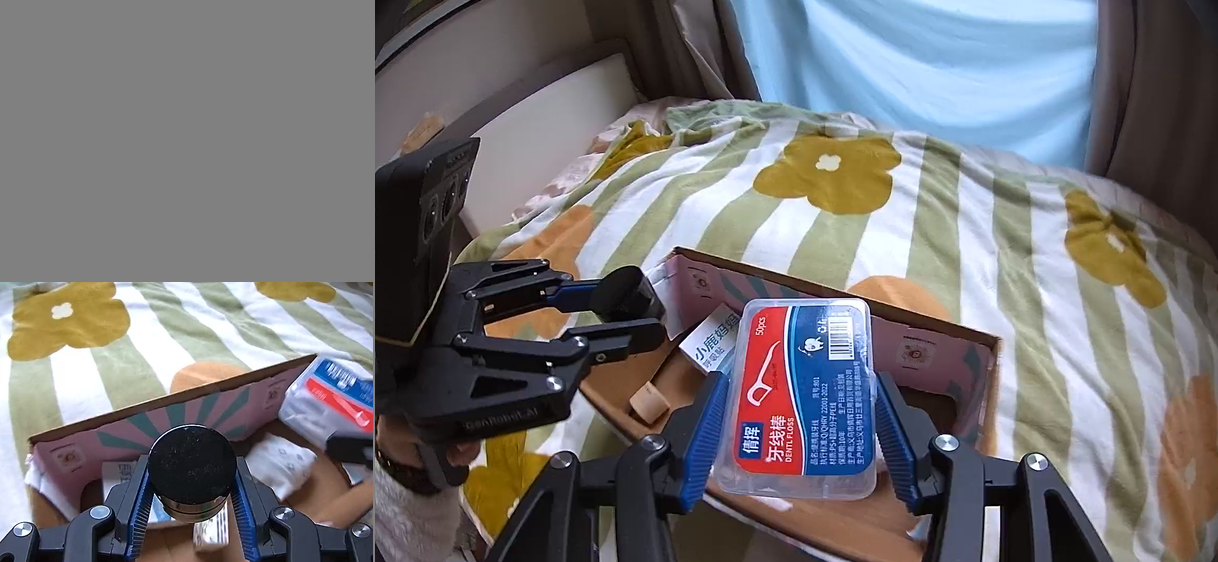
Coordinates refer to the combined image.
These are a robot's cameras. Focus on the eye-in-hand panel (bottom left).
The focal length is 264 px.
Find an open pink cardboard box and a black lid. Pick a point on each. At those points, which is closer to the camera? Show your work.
Open pink cardboard box: at (149, 414), depth ≈ 23.2 cm
Black lid: at (192, 467), depth ≈ 9.7 cm
Compare the depths: 9.7 < 23.2
Closer: black lid
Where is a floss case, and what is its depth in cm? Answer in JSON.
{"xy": [342, 401], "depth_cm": 12.6}
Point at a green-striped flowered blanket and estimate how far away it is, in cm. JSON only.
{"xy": [72, 336], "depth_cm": 41.4}
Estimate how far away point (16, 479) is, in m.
0.240
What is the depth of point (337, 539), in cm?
6.6
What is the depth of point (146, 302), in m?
0.493
